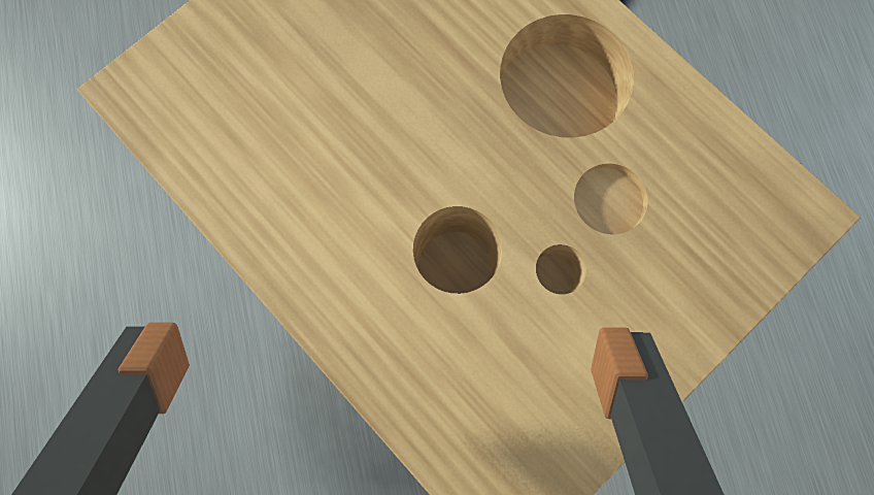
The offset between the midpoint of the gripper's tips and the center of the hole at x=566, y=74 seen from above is 10.1 cm.
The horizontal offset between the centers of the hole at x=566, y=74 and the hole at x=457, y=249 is 6.7 cm.
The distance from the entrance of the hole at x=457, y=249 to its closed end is 3.6 cm.
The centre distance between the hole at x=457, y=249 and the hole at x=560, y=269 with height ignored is 3.1 cm.
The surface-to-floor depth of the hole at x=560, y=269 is 1.7 cm.
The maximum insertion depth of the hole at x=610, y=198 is 0.4 cm.
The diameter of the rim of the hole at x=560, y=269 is 1.5 cm.
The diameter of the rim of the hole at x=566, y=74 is 4.3 cm.
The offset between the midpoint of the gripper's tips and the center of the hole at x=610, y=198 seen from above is 7.8 cm.
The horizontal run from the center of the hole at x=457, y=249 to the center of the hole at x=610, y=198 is 5.0 cm.
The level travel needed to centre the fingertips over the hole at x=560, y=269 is 5.3 cm.
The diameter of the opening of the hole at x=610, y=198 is 2.2 cm.
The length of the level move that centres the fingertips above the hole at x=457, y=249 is 3.4 cm.
